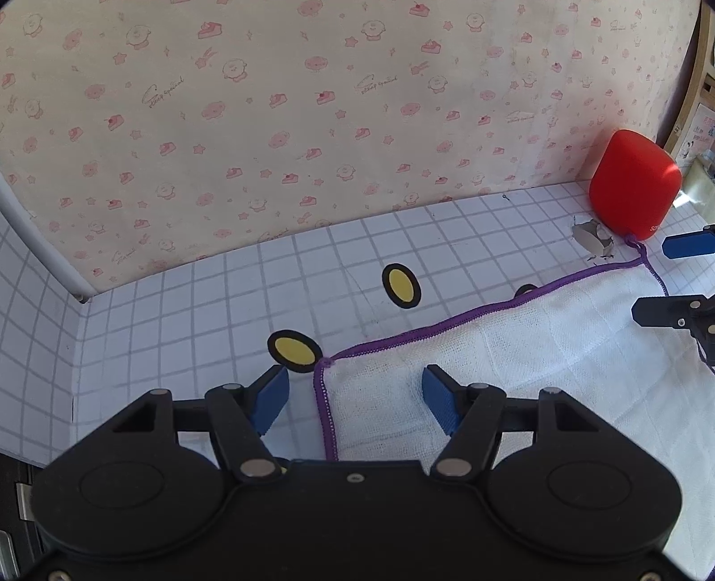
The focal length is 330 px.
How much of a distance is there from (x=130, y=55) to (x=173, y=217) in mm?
106

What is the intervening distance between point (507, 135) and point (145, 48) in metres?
0.23

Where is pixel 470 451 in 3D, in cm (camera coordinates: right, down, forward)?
(2.6, 3.5, 6.4)

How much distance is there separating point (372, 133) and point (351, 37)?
0.06 metres

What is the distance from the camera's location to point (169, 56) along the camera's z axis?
0.10 meters

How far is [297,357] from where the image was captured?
0.17 m

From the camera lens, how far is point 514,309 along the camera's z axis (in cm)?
18.3

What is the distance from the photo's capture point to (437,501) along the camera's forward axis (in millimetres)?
50

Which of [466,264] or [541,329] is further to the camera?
[466,264]

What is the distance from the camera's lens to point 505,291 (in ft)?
0.63

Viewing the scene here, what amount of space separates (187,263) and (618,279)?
0.32m

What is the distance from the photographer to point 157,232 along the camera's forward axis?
18.4 centimetres

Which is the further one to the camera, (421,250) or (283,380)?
(421,250)

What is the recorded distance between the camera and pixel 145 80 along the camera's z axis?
10.6cm

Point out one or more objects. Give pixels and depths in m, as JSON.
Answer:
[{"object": "white towel", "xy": [536, 357], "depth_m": 0.164}]

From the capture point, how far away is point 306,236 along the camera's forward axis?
0.22 m

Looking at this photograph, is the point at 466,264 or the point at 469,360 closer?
the point at 469,360

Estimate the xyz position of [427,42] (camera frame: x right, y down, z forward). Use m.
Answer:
(0.038, -0.130, 0.133)
